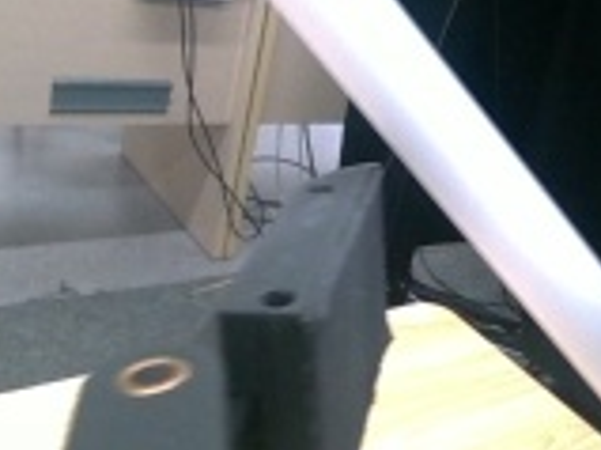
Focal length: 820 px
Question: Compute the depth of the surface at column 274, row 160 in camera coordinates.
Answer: 206.5 cm.

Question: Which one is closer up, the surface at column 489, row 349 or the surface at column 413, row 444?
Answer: The surface at column 413, row 444.

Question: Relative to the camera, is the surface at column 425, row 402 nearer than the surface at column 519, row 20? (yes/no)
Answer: Yes.

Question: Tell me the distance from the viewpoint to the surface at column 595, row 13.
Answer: 136.1 cm.

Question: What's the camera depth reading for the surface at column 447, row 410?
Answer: 57.9 cm.

